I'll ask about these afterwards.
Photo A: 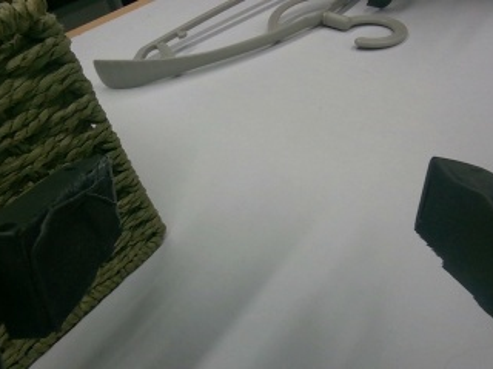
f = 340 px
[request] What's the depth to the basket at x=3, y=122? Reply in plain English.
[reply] The camera depth at the basket at x=3, y=122 is 0.104 m.
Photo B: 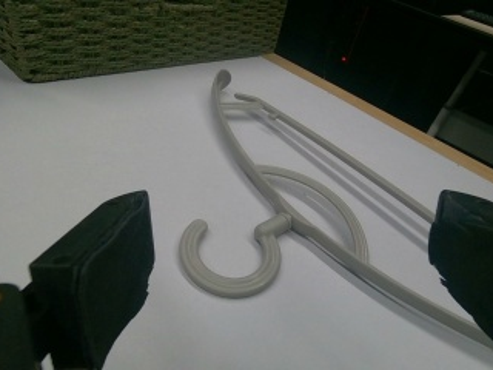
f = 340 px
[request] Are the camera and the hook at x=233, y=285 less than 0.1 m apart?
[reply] no
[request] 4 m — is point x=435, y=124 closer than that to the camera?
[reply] yes
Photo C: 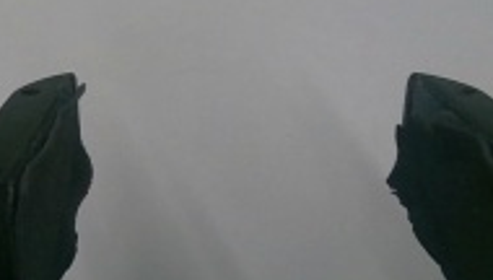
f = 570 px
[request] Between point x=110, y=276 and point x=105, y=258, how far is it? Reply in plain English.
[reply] The estimated distance from point x=110, y=276 to point x=105, y=258 is 0.005 m.
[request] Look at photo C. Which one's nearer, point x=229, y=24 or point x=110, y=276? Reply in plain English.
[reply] Depth-wise, of point x=229, y=24 and point x=110, y=276, the nearer is point x=110, y=276.
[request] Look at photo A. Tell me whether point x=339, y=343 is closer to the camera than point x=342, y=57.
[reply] yes
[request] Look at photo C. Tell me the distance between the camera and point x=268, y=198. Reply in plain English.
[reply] Seen from the camera, point x=268, y=198 lies at a depth of 0.153 m.
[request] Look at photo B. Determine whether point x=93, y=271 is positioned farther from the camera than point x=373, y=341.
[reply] no
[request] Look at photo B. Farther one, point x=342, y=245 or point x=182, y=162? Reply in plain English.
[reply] Ranking point x=342, y=245 and point x=182, y=162 by depth, the farther comes out as point x=182, y=162.
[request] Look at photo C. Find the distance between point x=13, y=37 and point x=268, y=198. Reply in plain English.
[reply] As the crow flies, point x=13, y=37 to point x=268, y=198 is 0.088 m.
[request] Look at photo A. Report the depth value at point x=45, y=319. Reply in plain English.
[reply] The camera is separated from point x=45, y=319 by 0.066 m.
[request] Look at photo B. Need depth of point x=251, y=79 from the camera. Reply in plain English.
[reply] The distance from the camera to point x=251, y=79 is 0.461 m.
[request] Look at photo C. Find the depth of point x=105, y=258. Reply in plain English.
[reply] From the lens, point x=105, y=258 is about 0.137 m away.
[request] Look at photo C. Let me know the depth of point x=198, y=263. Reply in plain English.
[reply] Relative to the camera, point x=198, y=263 sits at a depth of 0.141 m.
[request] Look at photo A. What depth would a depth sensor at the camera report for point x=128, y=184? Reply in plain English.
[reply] Judging by eye, point x=128, y=184 is 0.147 m from the camera.
